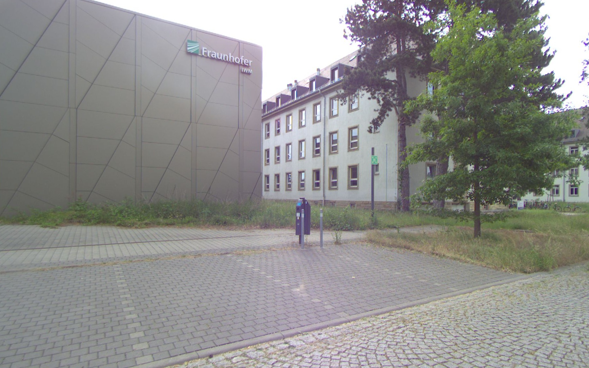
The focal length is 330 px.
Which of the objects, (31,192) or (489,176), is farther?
(31,192)

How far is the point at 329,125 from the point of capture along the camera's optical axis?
33935 millimetres

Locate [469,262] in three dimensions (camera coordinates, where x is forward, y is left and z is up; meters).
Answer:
(7.79, -4.13, -1.78)

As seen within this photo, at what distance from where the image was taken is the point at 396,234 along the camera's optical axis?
35.4 feet

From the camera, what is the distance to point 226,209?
15.2 m

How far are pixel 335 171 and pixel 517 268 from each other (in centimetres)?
2564

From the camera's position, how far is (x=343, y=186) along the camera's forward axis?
31731 mm

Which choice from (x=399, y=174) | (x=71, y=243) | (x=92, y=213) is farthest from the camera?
(x=399, y=174)

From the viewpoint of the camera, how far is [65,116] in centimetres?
1521

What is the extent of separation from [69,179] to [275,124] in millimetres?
30836

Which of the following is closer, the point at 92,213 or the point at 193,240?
the point at 193,240

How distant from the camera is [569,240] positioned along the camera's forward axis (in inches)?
352

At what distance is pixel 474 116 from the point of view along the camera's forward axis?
36.2 ft

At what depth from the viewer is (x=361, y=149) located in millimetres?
29744

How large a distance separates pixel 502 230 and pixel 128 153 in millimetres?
16626

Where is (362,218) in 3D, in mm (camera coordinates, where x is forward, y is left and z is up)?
(14985, -3057, -1485)

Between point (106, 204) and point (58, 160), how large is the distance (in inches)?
139

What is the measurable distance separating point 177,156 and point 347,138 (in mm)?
17950

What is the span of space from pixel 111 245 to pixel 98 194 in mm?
8389

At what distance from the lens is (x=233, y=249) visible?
28.7 feet

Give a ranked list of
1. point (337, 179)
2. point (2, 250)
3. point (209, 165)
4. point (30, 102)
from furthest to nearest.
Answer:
point (337, 179) → point (209, 165) → point (30, 102) → point (2, 250)

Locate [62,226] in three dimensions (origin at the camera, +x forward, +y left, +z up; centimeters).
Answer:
(1178, 820, -147)
